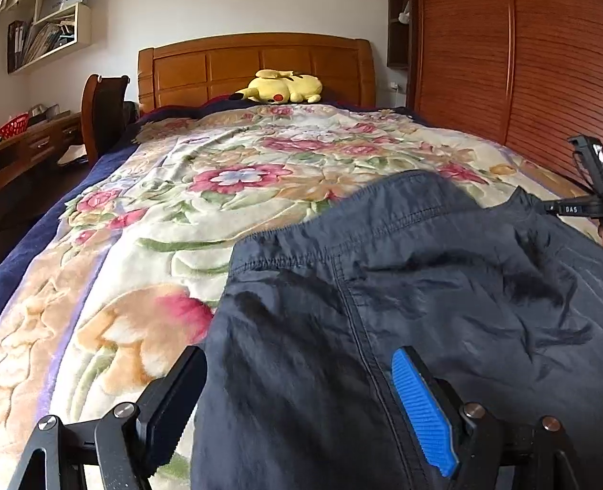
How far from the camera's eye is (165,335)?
227 millimetres

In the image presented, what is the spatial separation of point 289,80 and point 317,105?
21.4 centimetres

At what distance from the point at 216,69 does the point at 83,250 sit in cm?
150.9

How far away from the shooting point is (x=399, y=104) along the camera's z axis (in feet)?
6.200

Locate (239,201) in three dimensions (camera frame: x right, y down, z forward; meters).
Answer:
(-0.100, -0.073, 0.473)

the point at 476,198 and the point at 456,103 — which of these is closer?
the point at 476,198

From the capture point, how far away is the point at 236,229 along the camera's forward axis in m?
0.391

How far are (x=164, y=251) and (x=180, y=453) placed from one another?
255 millimetres

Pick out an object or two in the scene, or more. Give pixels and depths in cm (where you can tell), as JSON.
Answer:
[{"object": "bed", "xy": [221, 195], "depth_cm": 49.5}, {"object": "dark garment", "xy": [426, 319]}]

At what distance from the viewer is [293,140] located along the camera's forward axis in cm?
91.6

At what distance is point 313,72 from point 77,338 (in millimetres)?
1816

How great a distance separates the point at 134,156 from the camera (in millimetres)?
861

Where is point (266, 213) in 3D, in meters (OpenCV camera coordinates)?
(-0.051, -0.048, 0.434)

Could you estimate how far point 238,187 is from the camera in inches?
20.79

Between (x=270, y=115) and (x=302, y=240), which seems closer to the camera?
(x=302, y=240)

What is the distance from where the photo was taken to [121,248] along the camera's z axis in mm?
352

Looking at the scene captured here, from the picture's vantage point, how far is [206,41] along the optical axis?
136.8 cm

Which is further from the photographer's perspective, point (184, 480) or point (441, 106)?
point (441, 106)
